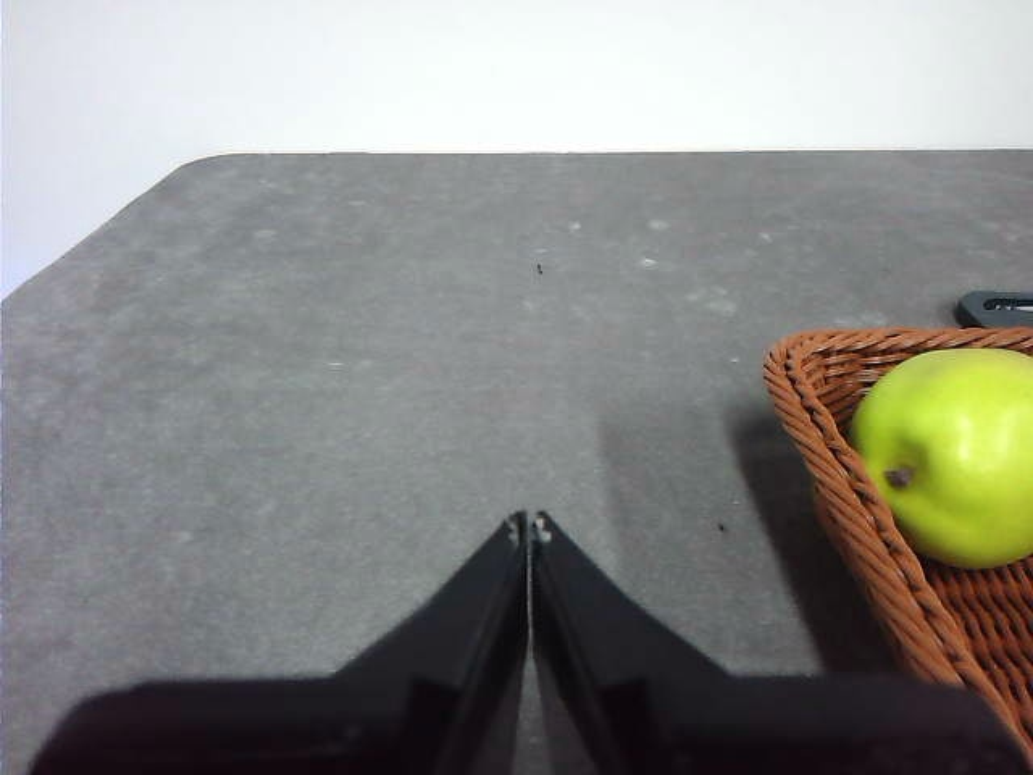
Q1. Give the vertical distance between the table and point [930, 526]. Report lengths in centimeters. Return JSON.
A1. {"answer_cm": 4.7}

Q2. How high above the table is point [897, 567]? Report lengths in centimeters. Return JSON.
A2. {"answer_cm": 6.1}

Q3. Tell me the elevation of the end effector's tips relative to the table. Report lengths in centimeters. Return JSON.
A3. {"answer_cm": 12.1}

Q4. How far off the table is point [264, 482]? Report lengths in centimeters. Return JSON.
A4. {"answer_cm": 0.0}

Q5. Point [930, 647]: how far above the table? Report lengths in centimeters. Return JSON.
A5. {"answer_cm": 5.9}

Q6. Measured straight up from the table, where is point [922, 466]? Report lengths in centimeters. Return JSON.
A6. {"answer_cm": 6.4}

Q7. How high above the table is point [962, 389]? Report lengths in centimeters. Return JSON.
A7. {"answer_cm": 8.2}

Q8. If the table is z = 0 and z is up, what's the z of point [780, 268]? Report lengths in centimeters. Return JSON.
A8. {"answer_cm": 0.0}

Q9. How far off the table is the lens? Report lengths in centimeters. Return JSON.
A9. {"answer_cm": 21.4}

